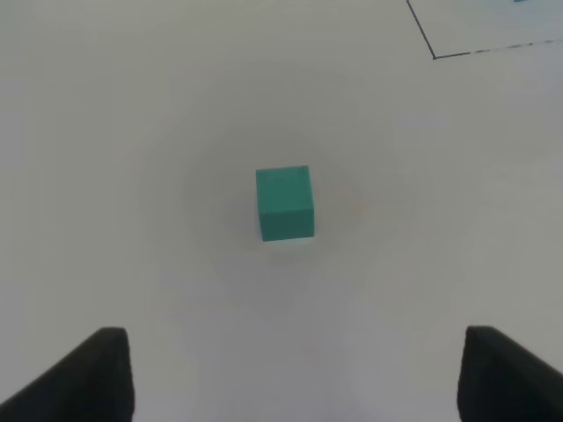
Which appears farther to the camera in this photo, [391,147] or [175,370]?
[391,147]

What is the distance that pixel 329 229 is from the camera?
1.349ft

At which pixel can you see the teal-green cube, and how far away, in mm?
(286,202), 382 mm

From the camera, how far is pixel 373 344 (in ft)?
1.17

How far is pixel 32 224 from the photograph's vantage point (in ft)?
1.42

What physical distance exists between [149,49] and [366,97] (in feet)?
0.75

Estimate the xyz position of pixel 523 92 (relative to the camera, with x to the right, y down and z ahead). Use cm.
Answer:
(21.5, -10.2, 47.8)

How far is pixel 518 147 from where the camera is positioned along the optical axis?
1.455ft

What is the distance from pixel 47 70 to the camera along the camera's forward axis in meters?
0.54

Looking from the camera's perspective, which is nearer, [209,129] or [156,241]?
[156,241]

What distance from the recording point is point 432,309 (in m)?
0.37

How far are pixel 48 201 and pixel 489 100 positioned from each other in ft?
1.27

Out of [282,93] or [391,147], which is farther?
[282,93]

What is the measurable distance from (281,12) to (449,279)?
34.1 centimetres

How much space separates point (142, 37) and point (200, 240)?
265 millimetres

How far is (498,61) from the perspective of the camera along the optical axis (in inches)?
19.84

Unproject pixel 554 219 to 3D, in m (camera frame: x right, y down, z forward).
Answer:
(0.204, 0.008, 0.402)

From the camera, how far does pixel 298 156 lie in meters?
0.46
